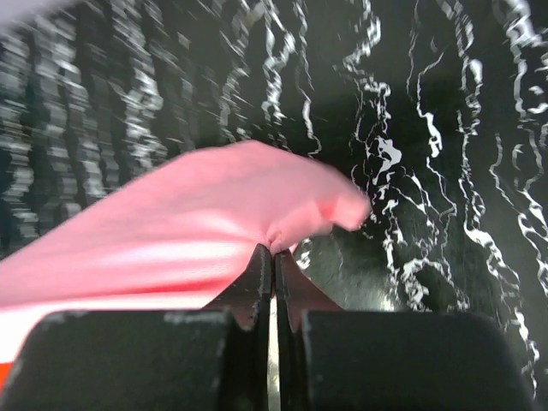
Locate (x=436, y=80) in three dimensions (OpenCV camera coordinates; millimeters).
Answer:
(186, -150, 390)

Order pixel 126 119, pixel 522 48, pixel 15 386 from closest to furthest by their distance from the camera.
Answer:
1. pixel 15 386
2. pixel 522 48
3. pixel 126 119

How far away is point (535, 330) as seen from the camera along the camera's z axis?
0.366 m

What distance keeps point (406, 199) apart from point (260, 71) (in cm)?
25.3

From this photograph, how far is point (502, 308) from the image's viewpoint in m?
0.375

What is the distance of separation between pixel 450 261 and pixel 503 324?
88mm

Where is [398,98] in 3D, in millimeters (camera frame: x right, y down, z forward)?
(146, -134, 402)

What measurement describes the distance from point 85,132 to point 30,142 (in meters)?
0.122

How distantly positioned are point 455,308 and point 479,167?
16.6 cm

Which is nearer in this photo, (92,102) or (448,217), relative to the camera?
(448,217)

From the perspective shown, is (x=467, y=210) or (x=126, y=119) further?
(x=126, y=119)

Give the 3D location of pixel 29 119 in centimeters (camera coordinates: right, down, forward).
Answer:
(-43.1, -15.6, 57.6)

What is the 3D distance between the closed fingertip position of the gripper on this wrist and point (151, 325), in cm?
11.6

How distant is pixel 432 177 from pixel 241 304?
0.369m

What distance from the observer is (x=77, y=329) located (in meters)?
0.033

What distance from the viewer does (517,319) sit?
1.217 ft

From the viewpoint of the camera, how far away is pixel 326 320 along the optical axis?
0.112ft

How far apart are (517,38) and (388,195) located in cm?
21.9

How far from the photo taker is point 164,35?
0.494 metres

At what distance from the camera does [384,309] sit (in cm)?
41.3

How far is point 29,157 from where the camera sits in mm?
578

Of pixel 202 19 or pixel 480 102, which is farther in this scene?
pixel 202 19

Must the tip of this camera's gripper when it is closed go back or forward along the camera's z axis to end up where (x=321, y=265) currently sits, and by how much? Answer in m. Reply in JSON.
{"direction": "forward", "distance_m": 0.285}

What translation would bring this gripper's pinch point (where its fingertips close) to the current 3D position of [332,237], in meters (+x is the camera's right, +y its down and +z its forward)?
(0.072, 0.017, 0.279)

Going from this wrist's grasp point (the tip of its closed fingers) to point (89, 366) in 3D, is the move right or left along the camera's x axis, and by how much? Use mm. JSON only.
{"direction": "left", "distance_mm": 16}

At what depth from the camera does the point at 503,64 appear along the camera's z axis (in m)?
0.370

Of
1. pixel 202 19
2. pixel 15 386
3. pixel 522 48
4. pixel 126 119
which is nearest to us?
pixel 15 386
